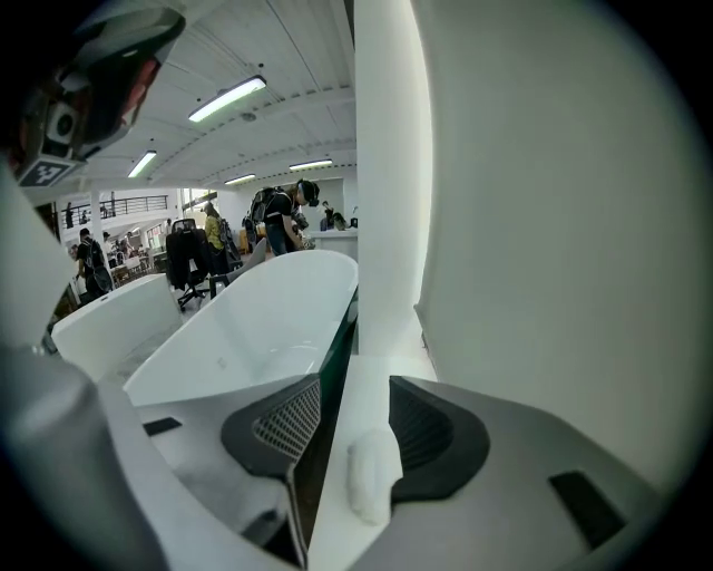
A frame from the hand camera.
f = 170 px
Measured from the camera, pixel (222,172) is 11.4 feet away.
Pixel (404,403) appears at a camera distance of 0.3 feet.
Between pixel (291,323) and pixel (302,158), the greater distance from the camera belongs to pixel (302,158).
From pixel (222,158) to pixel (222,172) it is 3.0 feet.
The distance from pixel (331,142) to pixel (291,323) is 14.0 feet.
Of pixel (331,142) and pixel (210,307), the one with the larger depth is pixel (331,142).
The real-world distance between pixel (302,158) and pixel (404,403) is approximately 17.0 feet.
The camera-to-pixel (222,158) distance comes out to 9.3 feet.
